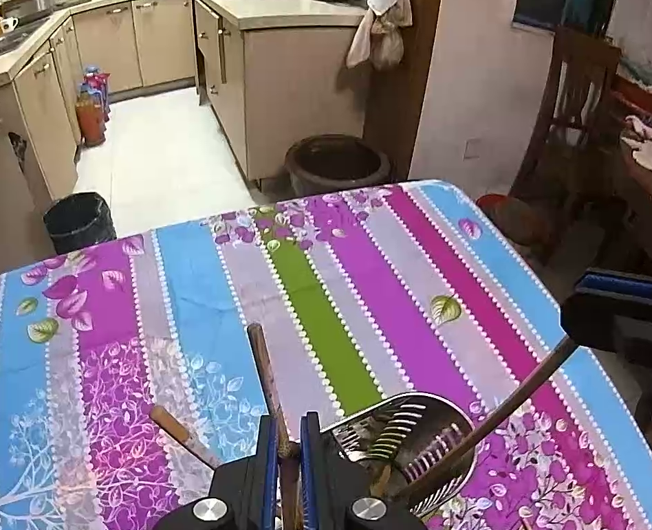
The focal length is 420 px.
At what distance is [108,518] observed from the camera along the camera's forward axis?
0.947 feet

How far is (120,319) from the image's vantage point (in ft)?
1.451

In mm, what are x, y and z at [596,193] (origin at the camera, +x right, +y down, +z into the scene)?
(1119, -325, 1475)

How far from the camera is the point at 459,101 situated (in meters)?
1.492

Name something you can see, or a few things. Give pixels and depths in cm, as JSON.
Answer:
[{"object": "slotted steel utensil holder", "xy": [415, 442], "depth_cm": 27.5}, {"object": "striped tablecloth", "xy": [322, 301], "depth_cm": 48.9}, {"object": "wooden chair", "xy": [573, 108], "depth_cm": 163.1}]

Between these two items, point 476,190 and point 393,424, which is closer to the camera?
point 393,424

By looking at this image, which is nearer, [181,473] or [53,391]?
[181,473]

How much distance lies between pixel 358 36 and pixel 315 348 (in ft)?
4.249

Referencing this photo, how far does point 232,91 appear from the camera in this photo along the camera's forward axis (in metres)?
1.690

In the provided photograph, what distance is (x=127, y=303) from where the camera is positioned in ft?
1.504

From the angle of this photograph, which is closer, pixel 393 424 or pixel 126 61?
pixel 393 424

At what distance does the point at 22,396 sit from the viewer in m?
0.356

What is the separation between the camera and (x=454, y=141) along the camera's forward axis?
1628 millimetres

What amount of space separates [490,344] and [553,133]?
1.682 meters

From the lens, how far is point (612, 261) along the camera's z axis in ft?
5.325

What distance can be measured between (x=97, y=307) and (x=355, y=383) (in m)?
0.313

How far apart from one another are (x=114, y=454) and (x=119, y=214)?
63.30 inches

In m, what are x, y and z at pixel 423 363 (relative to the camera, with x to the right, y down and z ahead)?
(0.107, 0.104, 0.443)
